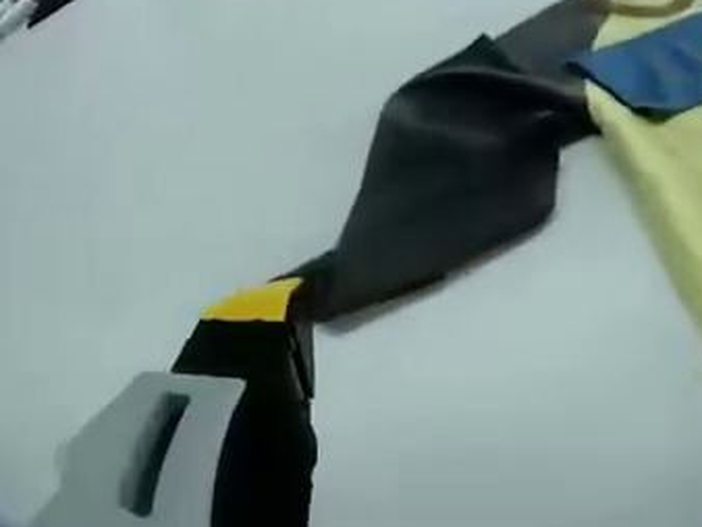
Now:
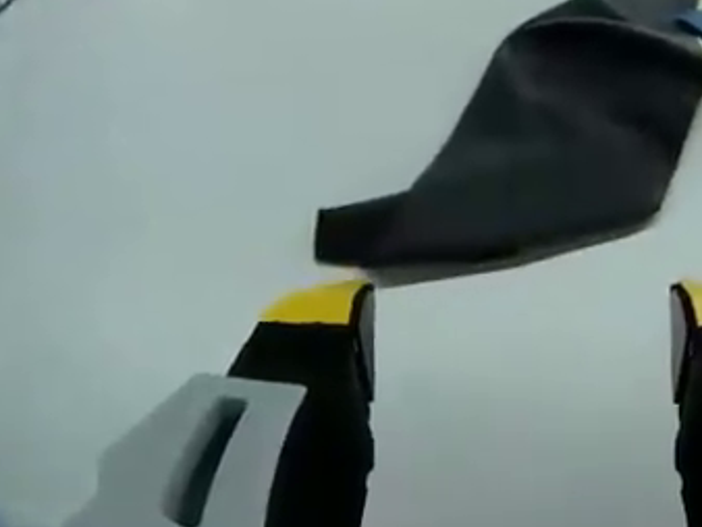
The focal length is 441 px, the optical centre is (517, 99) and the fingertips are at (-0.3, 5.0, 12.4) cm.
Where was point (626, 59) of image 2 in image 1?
[506, 107]
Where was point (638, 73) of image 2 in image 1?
[518, 121]
